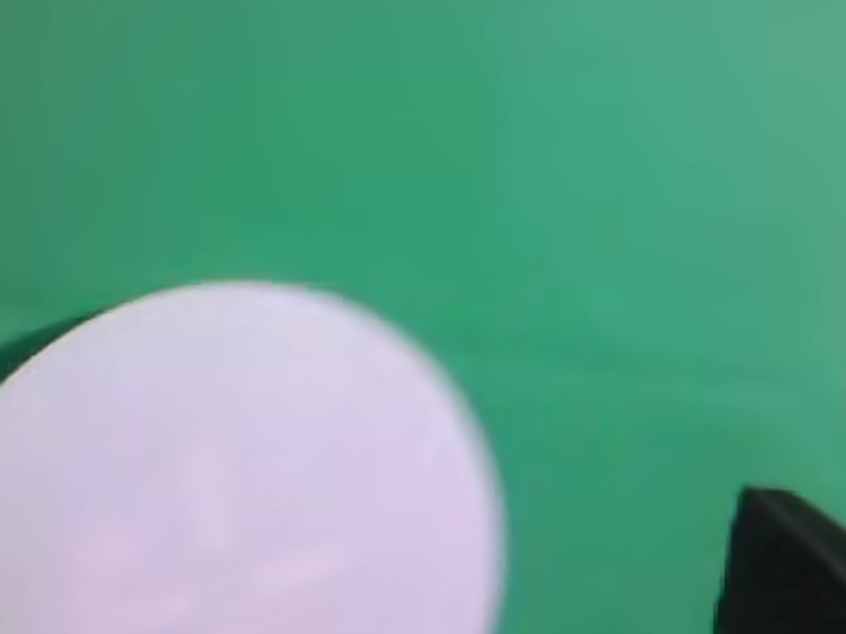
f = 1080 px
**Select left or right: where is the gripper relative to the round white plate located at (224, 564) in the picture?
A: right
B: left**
A

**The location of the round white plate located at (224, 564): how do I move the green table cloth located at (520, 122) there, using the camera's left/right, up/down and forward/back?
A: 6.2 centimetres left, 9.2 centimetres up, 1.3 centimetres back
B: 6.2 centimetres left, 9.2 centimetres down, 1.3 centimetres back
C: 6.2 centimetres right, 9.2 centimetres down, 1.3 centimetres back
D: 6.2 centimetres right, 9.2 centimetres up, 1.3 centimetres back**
B

